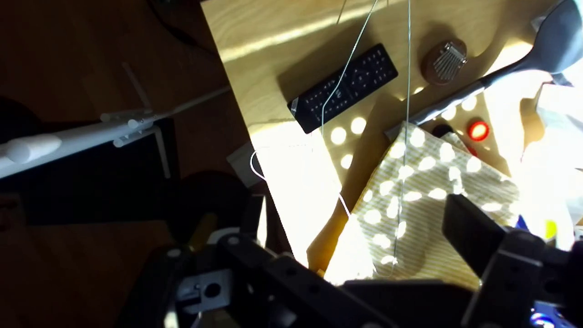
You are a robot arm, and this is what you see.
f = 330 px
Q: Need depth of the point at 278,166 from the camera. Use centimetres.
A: ~52.8 cm
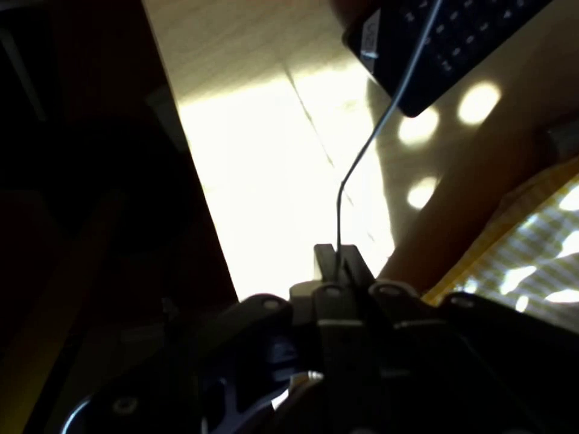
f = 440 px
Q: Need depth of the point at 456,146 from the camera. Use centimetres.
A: ~26.7 cm
